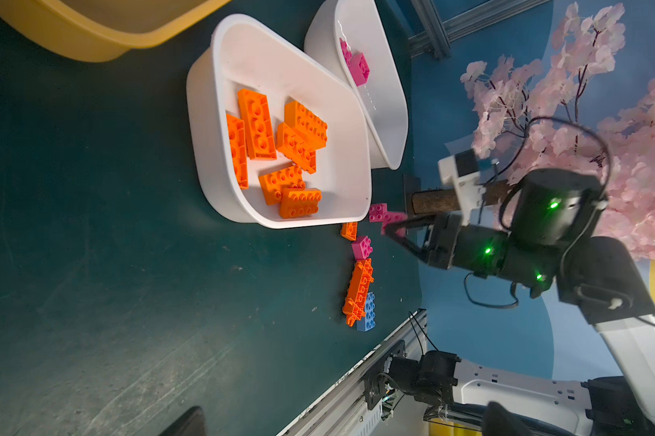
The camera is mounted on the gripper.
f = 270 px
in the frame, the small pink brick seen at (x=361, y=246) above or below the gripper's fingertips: above
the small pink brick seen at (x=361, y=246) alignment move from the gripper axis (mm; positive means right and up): 33, -107
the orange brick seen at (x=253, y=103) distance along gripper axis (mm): 260
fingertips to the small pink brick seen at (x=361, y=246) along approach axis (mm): 368
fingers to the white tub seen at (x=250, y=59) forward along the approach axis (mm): 253
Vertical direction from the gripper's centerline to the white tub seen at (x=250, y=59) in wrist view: up
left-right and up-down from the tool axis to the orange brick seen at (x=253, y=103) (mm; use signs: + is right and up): -92, 96
